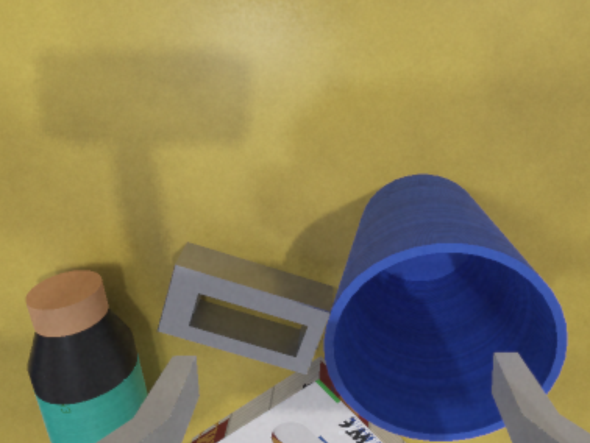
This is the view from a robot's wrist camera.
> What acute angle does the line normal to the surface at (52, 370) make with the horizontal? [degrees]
65°
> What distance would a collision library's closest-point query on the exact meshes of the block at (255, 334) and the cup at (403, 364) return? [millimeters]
19 millimeters
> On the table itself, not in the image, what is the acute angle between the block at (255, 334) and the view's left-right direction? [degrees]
17°
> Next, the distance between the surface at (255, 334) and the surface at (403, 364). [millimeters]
76 millimeters
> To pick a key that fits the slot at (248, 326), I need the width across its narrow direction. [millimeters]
18 millimeters
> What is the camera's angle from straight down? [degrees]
27°
